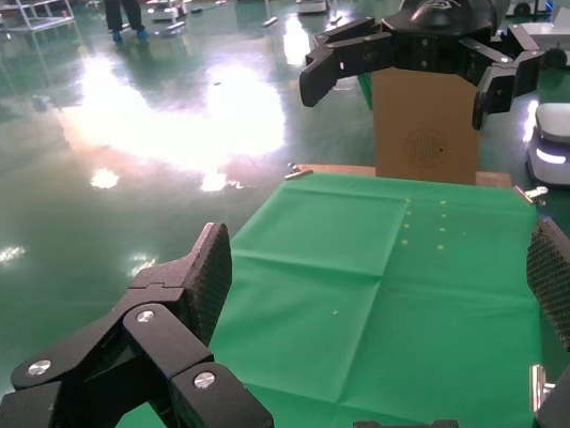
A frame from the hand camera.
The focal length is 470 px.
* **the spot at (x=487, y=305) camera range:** 0.73 meters.
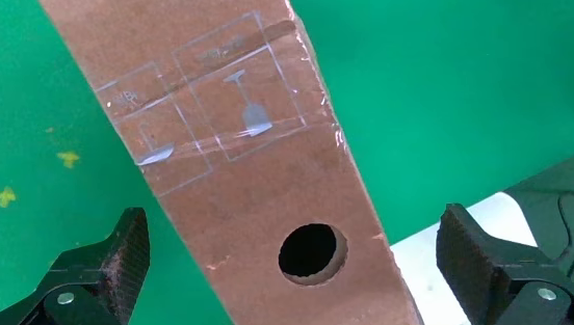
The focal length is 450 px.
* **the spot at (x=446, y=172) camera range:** 0.42 meters.
